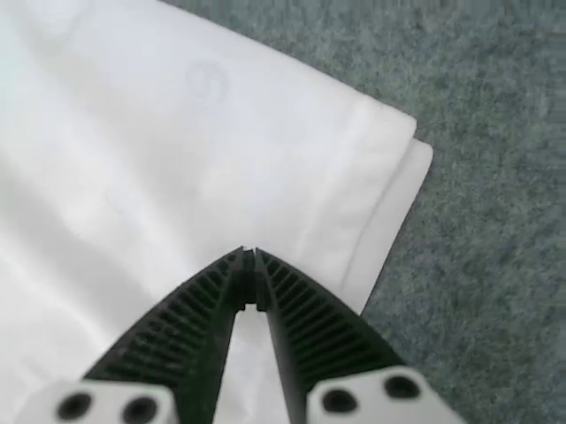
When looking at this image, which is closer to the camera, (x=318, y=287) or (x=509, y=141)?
(x=318, y=287)

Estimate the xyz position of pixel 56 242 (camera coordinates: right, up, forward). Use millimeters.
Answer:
(-69, -11, 125)

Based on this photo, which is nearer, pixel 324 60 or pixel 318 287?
pixel 318 287

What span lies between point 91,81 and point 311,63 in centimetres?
6.8

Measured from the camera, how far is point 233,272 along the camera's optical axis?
0.370ft

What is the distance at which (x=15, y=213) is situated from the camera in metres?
0.124

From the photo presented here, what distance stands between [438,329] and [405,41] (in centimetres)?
10.0

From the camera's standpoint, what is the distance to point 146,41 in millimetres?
123

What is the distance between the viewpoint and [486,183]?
138 mm

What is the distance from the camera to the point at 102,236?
4.96 inches

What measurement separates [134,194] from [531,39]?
0.462 ft

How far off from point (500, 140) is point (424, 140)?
2.6 cm

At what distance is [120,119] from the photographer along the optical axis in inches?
4.90

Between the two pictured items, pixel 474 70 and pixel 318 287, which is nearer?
pixel 318 287

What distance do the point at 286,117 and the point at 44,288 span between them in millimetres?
93

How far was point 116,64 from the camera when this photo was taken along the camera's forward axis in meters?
0.123

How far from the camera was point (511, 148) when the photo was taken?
13.8 cm

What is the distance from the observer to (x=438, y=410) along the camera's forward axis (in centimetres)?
7.0

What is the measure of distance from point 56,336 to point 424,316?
123mm

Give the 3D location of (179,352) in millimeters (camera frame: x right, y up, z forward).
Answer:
(-21, -31, 86)

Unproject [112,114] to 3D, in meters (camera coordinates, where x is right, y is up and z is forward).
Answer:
(-0.051, 0.028, 0.124)
